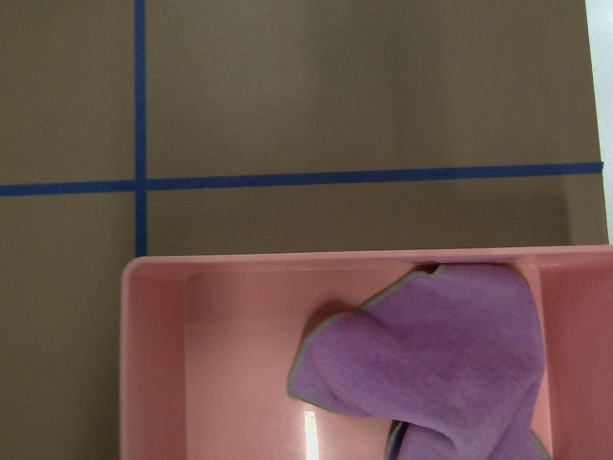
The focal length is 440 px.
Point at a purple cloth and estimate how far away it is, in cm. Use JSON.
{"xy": [442, 356], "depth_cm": 35.8}
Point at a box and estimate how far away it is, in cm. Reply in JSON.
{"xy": [215, 325], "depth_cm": 37.8}
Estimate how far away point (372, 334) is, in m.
0.358
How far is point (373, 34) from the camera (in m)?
0.399
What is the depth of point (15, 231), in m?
0.390
